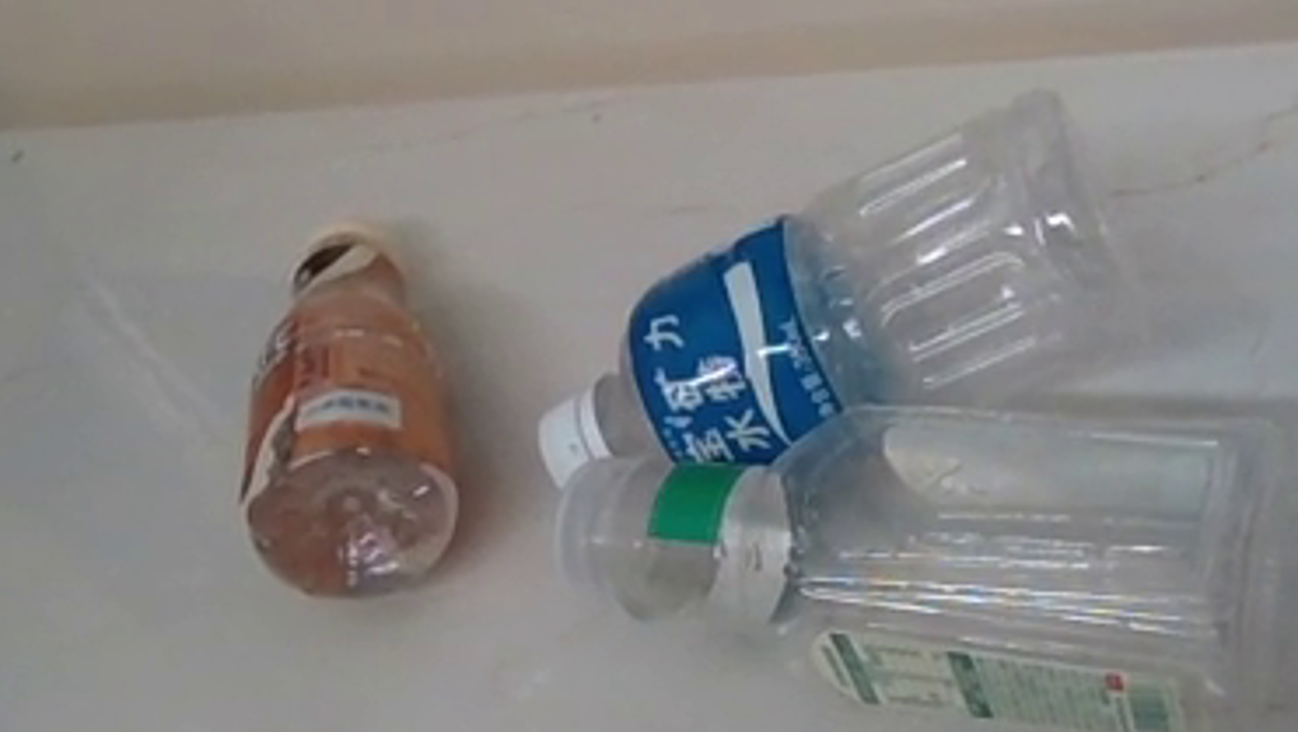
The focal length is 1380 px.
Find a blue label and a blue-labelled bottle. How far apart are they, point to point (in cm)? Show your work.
Blue label: at (732, 383), depth: about 33.6 cm
Blue-labelled bottle: at (956, 278), depth: about 31.7 cm
Difference in the image plane: about 5.5 cm
Depth difference = 33.6 - 31.7 = 1.9 cm
Total distance = sqrt(difference in the image plane^2 + depth difference^2) = sqrt(5.5^2 + 1.9^2) = 5.8 cm
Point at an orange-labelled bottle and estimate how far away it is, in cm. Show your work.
Pixel: (351, 460)
Opposite edges: (253, 409), (446, 409)
Span in pixels = 446 - 253 = 193 px
Physical span: about 5.4 cm
Distance = focal length * physical span / span in pixels = 1380 * 5.4 / 193 = 38.6 cm
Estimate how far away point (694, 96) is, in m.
0.506
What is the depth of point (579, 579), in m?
0.335
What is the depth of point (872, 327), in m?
0.327
